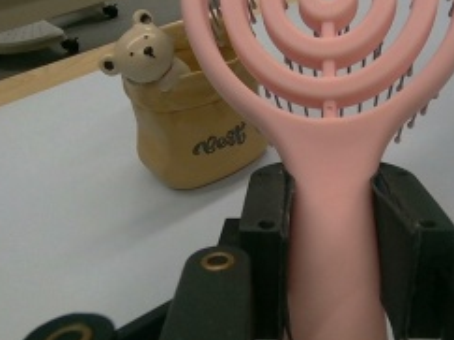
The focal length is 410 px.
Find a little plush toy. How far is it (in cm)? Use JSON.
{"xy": [144, 60], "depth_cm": 18.6}
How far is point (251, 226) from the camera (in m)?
0.069
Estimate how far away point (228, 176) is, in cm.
26.2
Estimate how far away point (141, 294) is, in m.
0.206
